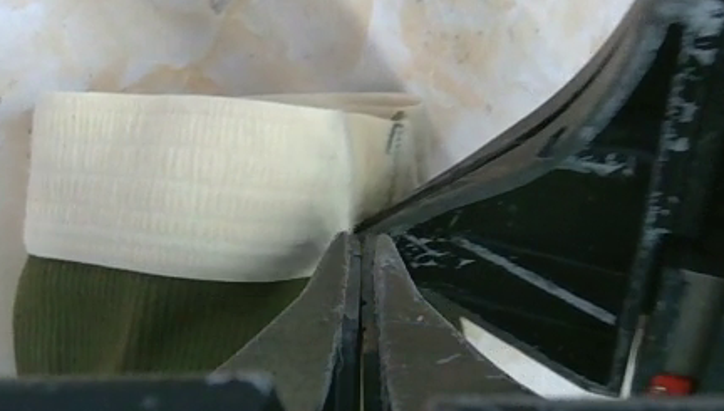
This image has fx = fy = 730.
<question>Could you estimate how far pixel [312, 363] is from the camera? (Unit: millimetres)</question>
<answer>84</answer>
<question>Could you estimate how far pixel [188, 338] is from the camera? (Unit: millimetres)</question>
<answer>148</answer>
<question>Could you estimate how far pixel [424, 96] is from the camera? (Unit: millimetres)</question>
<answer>241</answer>
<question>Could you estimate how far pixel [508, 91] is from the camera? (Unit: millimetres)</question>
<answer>261</answer>
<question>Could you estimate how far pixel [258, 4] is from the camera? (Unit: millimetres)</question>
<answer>214</answer>
